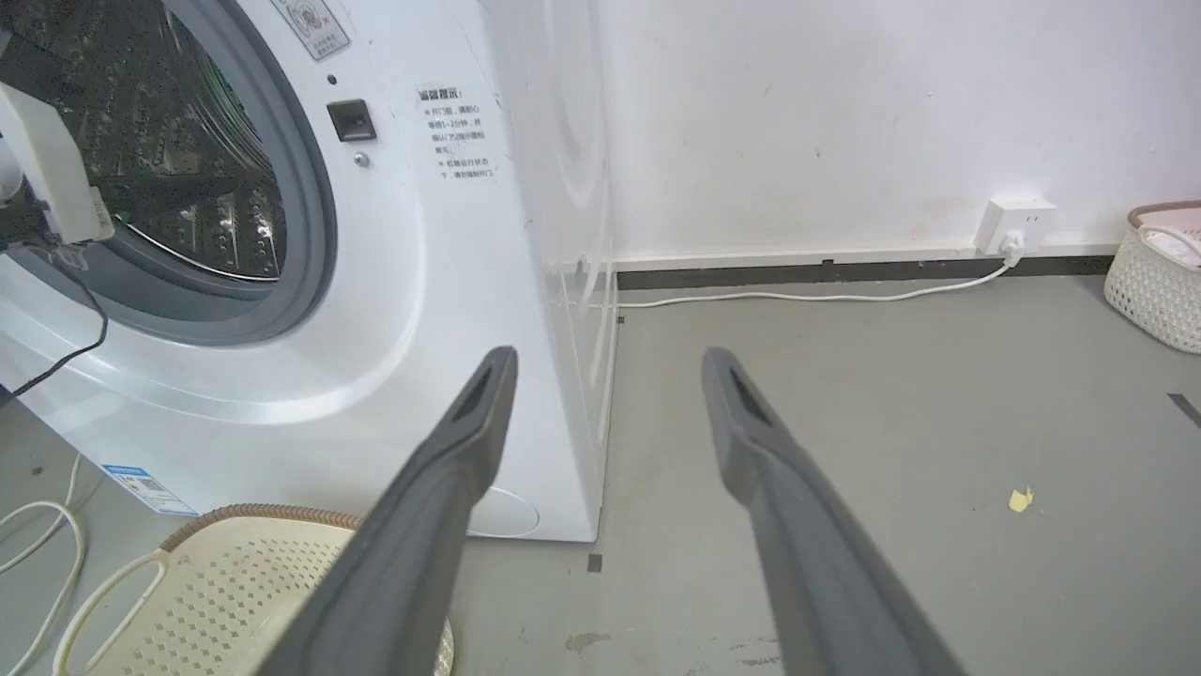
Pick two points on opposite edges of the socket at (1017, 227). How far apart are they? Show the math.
Real size: about 11.4 cm
Opposite edges: (980, 227), (1051, 227)
Size in the image = 1051 - 980 = 71 px
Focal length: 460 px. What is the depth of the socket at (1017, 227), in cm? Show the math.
Distance from the camera = focal length * real size / size in the image = 460 * 11.4 / 71 = 73.9 cm
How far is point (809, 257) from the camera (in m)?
0.822
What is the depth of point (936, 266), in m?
0.804
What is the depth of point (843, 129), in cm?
69.6
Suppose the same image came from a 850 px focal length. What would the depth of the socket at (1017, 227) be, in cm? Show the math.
Distance from the camera = focal length * real size / size in the image = 850 * 11.4 / 71 = 136.5 cm
